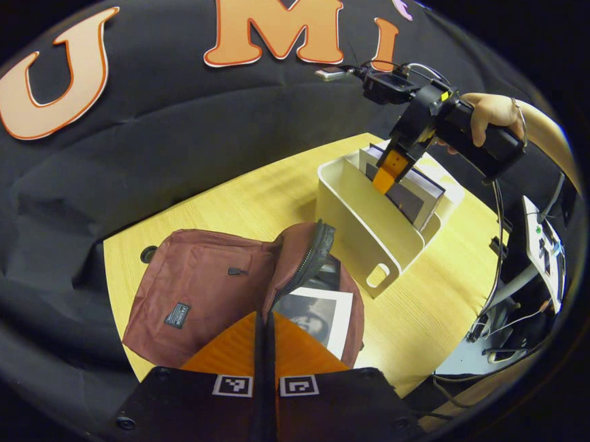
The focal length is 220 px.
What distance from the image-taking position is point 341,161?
410 millimetres

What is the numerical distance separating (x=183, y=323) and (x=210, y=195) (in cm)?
40.9

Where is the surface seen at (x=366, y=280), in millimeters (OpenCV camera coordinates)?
(144, 127, 395)

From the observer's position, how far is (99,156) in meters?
0.286

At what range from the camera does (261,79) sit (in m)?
0.383

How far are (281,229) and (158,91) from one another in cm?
43.7

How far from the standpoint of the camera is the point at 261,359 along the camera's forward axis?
3.20 inches

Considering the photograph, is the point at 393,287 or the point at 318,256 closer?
the point at 318,256

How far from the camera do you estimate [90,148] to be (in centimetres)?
25.7

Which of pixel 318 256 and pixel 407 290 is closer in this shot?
pixel 318 256

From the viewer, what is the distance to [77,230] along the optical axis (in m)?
0.350

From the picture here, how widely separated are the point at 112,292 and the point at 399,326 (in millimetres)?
649

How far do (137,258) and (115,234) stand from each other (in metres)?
0.143

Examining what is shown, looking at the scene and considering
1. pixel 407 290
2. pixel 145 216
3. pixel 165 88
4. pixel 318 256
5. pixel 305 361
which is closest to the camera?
pixel 305 361

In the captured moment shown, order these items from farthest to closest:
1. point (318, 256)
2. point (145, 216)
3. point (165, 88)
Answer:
point (145, 216) → point (165, 88) → point (318, 256)

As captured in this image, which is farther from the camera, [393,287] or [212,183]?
[212,183]

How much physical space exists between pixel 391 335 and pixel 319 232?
349mm

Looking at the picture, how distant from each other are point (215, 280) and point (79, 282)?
1.278ft

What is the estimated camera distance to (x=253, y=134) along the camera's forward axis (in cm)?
51.4

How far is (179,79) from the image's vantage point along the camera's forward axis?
0.913ft

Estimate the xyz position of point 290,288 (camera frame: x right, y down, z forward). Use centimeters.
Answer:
(-0.2, 5.4, 14.7)

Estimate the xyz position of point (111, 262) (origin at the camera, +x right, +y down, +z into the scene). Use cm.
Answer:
(-47.3, 12.0, 40.7)

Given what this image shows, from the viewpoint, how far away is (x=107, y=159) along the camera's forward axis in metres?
0.305
